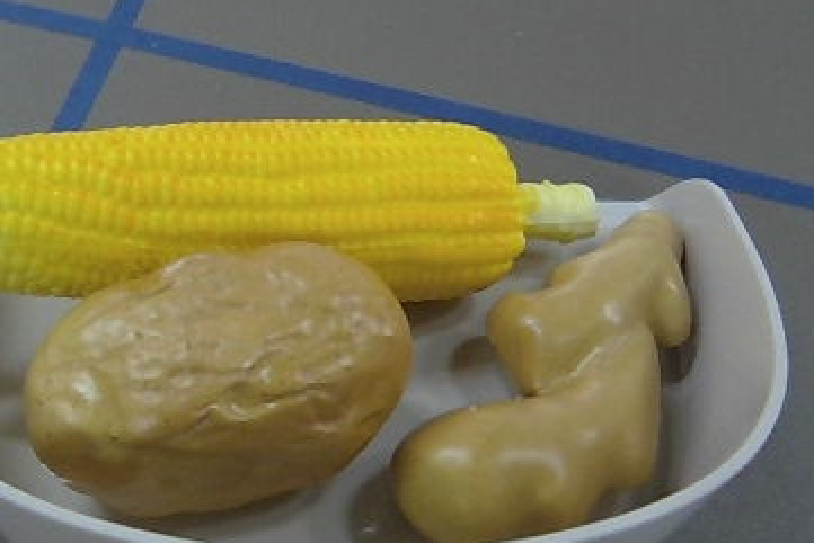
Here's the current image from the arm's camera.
In real life, the potato seen at x=222, y=379 is about 8.4cm long.
The potato seen at x=222, y=379 is approximately 5.7cm in width.
